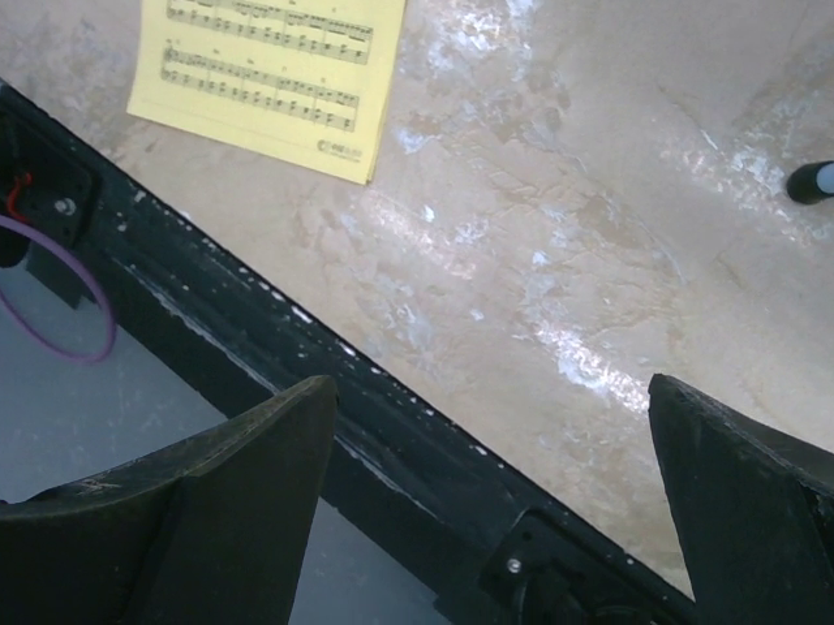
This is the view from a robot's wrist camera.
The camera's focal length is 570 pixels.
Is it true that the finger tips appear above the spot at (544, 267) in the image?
No.
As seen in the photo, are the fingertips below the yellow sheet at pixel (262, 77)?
Yes.
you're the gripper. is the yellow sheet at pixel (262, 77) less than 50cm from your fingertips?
Yes.
